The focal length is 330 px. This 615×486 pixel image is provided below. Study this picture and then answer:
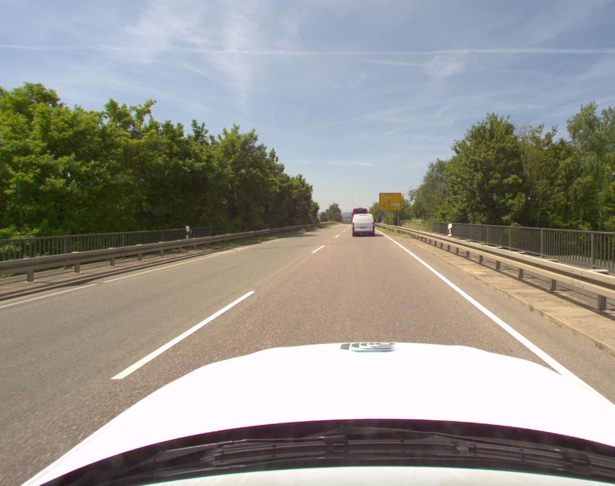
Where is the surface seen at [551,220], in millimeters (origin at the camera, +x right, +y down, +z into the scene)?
(16405, -1404, 20090)

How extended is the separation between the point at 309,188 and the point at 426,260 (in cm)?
4756

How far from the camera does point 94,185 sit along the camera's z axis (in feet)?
50.1

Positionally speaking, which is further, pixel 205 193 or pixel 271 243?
pixel 205 193

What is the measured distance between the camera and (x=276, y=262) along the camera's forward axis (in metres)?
12.4

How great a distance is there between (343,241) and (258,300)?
51.9 feet

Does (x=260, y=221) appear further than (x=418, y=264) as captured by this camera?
Yes

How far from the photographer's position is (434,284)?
722 cm

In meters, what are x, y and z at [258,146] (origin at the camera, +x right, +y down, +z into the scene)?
(-4.27, -8.75, 31.00)

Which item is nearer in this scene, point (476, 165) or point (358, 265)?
point (358, 265)

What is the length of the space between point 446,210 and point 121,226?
23.0 m

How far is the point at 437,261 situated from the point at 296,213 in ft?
140

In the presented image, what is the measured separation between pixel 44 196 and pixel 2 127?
4.88 m

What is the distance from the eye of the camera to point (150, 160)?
748 inches

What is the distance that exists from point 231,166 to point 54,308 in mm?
23074

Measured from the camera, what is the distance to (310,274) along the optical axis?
9.41 m

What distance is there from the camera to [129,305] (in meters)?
6.96

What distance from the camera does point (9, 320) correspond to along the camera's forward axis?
6.31 m

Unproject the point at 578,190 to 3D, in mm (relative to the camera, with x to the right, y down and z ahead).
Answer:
(19005, -3509, 20534)

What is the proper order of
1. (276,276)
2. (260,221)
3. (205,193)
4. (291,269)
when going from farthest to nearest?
(260,221) → (205,193) → (291,269) → (276,276)

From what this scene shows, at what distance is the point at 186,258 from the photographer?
15.0 metres

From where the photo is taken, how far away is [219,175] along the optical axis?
25.4 meters

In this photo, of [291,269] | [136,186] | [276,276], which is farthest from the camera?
[136,186]
